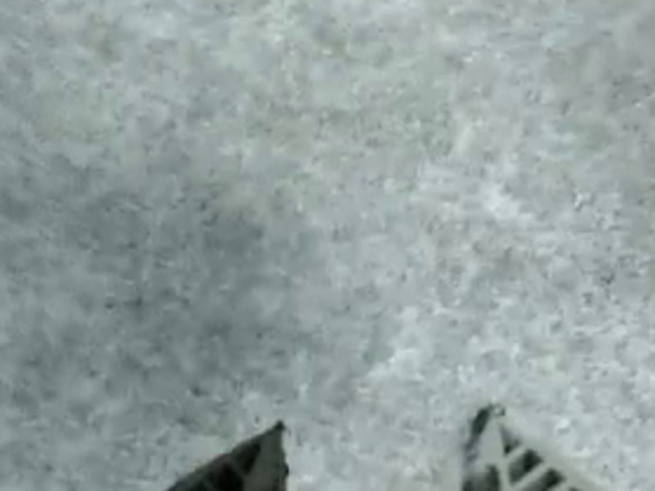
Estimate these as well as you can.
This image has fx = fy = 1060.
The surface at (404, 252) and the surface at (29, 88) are eight centimetres apart.
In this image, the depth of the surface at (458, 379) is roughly eighteen centimetres.
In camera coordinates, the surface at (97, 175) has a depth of nineteen centimetres.
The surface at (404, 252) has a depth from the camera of nineteen centimetres.
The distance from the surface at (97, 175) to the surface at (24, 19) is three centimetres.
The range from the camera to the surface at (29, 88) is twenty centimetres.
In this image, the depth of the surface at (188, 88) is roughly twenty centimetres.
